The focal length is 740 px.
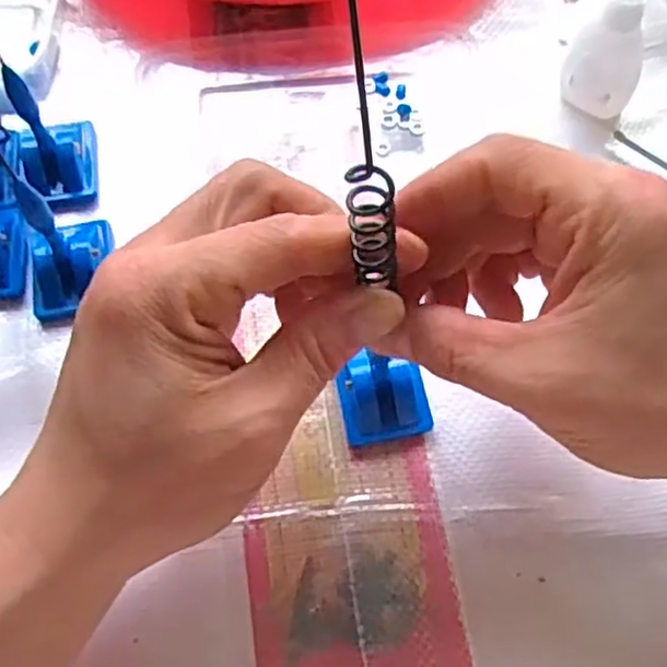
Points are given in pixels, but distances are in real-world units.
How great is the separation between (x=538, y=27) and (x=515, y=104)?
2.07 inches

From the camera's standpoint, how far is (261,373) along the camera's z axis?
0.205 metres

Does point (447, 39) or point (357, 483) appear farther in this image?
point (447, 39)

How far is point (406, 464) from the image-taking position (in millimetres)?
287

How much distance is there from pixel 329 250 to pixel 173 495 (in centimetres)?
7.8

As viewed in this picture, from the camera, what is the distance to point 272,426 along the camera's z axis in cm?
20.0

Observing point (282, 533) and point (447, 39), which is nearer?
point (282, 533)

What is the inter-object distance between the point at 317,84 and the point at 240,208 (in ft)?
0.561

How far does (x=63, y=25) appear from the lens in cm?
39.4

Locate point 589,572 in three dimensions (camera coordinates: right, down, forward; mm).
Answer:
(94, 87, 265)

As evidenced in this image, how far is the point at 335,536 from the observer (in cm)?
27.3

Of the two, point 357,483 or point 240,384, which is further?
point 357,483

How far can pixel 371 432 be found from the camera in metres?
0.287

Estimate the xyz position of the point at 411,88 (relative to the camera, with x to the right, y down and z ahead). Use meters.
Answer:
(0.038, -0.119, 0.361)

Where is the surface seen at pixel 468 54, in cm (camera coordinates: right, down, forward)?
(6.9, -14.1, 37.7)

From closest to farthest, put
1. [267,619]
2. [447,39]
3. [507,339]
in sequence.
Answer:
[507,339]
[267,619]
[447,39]

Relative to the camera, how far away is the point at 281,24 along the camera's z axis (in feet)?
1.296

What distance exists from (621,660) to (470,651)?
0.053 m

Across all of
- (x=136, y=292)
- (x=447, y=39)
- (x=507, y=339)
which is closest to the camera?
(x=136, y=292)

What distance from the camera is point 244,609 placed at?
0.265 meters

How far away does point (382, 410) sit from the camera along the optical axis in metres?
0.286

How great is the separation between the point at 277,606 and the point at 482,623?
7.4 cm

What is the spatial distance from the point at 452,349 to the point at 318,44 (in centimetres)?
22.8
